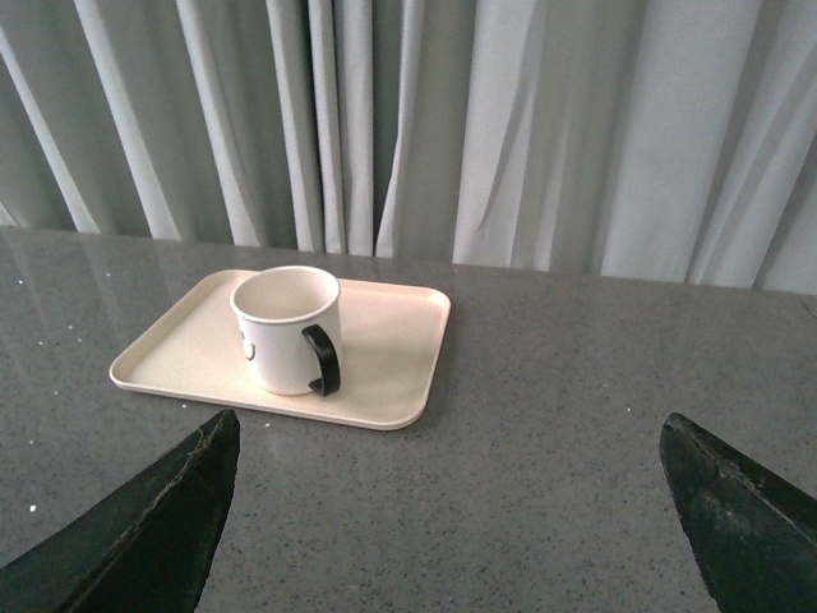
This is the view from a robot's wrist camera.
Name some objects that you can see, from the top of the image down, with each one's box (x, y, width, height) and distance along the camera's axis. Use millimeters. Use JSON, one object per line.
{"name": "white curtain", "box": [0, 0, 817, 294], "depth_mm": 533}
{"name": "white mug", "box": [230, 266, 112, 130], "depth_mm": 479}
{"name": "beige tray", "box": [110, 271, 341, 159], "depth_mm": 546}

